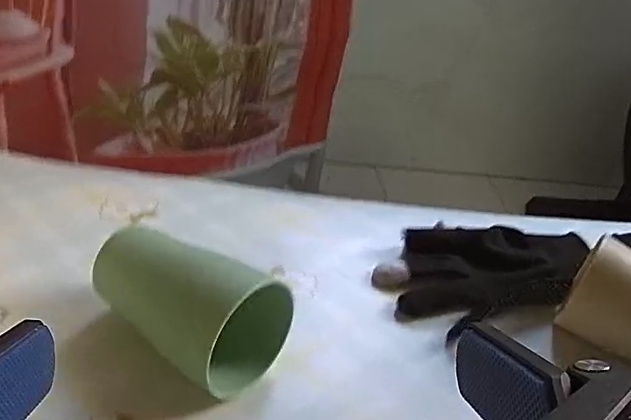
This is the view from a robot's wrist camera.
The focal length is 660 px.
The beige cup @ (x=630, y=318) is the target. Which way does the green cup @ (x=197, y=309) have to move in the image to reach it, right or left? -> right
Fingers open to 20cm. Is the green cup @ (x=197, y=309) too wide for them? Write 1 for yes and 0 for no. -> 0
